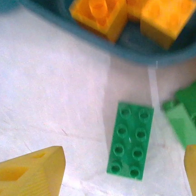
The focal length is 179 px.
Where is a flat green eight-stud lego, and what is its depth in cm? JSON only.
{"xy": [130, 140], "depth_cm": 15.0}
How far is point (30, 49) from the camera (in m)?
0.185
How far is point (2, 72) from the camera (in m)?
0.187
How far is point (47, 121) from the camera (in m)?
0.180
